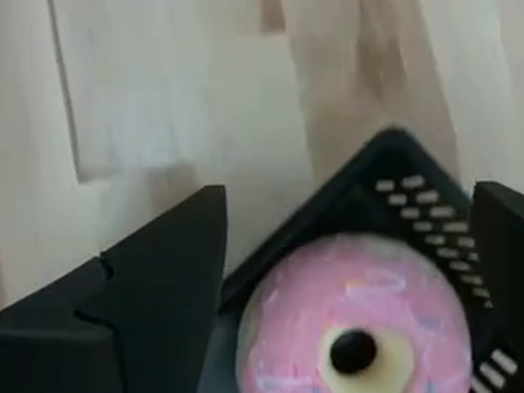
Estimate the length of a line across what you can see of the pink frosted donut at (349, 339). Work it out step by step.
Real span ≈ 7.8 cm
Opposite edges: (240, 332), (468, 332)
Span in the image = 468 - 240 = 228 px
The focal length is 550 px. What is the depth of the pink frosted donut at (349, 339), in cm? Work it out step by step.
Depth = focal length · real span / span in the image = 550 · 7.8 / 228 = 18.8 cm
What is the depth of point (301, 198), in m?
0.21
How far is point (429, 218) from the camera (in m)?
0.19
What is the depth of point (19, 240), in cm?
20.1
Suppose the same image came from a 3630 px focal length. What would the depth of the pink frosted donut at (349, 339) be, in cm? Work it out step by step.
Depth = focal length · real span / span in the image = 3630 · 7.8 / 228 = 124.2 cm
